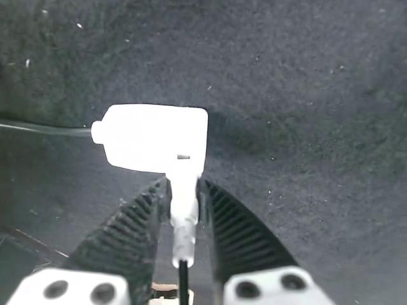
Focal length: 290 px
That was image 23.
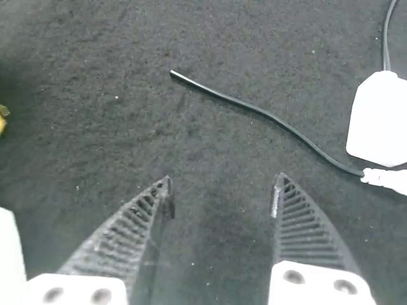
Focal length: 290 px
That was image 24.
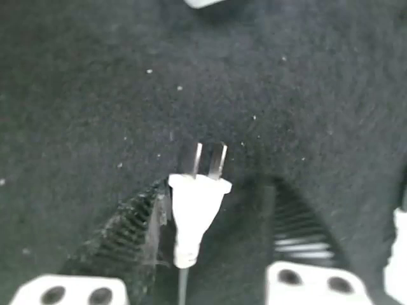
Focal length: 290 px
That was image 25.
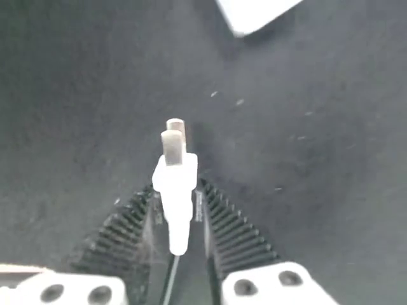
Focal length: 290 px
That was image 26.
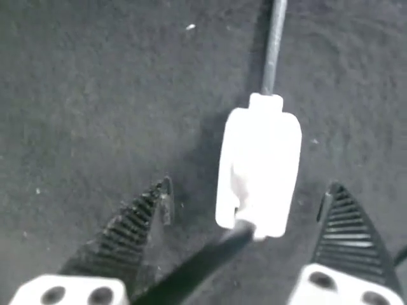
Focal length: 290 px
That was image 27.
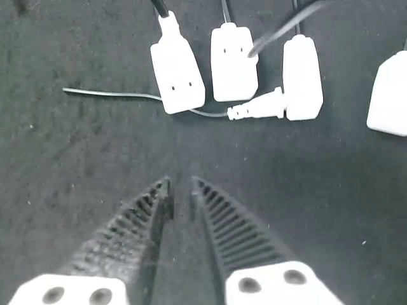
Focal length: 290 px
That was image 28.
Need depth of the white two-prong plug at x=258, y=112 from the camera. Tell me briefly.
Maybe 7.7 in.

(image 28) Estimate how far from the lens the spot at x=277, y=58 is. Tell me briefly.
Roughly 8.3 in.

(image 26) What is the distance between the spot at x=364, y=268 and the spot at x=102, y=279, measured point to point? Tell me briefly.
Just about 5.9 in.

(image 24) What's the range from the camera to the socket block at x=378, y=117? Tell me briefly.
It's about 6.1 in away.

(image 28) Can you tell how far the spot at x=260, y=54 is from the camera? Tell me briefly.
8.4 in.

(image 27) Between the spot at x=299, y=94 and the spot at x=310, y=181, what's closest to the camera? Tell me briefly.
The spot at x=299, y=94 is nearer the lens.

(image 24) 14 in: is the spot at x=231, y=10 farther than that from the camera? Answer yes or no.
no

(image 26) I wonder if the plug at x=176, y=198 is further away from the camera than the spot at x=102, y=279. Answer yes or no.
yes

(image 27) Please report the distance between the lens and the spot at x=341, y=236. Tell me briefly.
The camera is 3.7 in from the spot at x=341, y=236.

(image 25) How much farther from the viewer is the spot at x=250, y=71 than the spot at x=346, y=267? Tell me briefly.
It's 1.0 in deeper.

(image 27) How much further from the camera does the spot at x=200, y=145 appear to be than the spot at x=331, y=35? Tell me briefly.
By about 0.8 in.

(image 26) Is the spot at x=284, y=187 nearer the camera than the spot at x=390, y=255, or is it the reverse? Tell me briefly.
Going with the spot at x=284, y=187.

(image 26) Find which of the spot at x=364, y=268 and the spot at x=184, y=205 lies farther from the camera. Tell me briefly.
The more distant is the spot at x=364, y=268.

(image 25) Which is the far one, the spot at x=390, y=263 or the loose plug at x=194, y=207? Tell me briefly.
Farther: the spot at x=390, y=263

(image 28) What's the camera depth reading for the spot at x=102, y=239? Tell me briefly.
Maybe 3.5 in.

